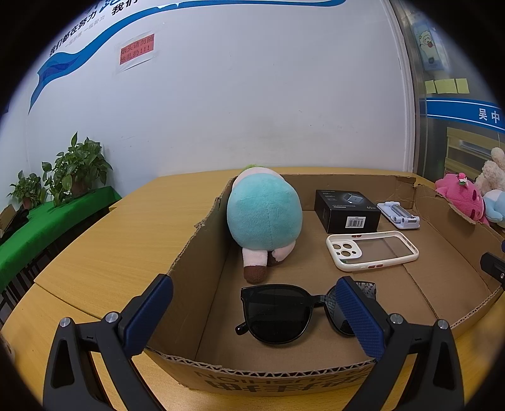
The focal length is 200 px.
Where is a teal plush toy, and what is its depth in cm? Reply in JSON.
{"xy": [263, 217], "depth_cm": 21.1}
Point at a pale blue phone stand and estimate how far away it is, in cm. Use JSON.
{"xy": [399, 215], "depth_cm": 30.3}
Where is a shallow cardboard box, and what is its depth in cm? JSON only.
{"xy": [196, 247], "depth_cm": 16.9}
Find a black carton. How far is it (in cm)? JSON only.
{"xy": [345, 210], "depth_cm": 28.7}
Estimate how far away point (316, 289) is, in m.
0.20
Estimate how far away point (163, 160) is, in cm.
84.5
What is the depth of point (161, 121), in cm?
75.9
